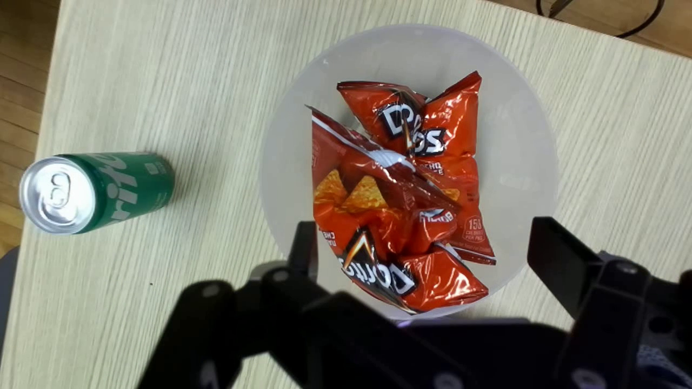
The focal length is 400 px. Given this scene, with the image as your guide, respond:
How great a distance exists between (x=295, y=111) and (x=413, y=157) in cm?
9.4

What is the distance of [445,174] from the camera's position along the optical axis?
11.76 inches

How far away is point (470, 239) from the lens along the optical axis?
11.31 inches

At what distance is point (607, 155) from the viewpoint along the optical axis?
342 mm

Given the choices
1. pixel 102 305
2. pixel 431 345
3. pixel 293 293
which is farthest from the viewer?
pixel 102 305

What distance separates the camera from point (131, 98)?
0.366 meters

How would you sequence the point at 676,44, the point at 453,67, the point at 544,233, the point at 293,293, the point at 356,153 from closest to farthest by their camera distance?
the point at 293,293
the point at 544,233
the point at 356,153
the point at 453,67
the point at 676,44

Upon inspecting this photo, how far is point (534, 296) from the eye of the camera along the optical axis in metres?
0.362

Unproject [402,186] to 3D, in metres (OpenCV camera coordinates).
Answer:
(0.032, -0.005, 0.239)

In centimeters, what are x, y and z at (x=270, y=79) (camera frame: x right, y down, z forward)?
(-7.0, -10.3, 35.4)

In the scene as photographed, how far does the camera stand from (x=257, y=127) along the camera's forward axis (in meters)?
0.362

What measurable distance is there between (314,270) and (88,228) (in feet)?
0.701

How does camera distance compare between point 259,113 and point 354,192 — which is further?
point 259,113

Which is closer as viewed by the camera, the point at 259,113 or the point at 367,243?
the point at 367,243

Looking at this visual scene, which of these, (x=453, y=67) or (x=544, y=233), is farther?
(x=453, y=67)

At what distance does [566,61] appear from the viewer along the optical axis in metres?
0.336

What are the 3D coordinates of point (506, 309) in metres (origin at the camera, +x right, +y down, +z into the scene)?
(0.146, 0.105, 0.365)

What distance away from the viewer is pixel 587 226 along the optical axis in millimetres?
351

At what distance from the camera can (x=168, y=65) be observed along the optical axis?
1.177 feet

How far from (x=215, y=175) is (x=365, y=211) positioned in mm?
184

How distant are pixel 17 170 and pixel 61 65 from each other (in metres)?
1.214

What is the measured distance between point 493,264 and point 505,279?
13 mm

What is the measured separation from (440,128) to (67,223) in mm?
269
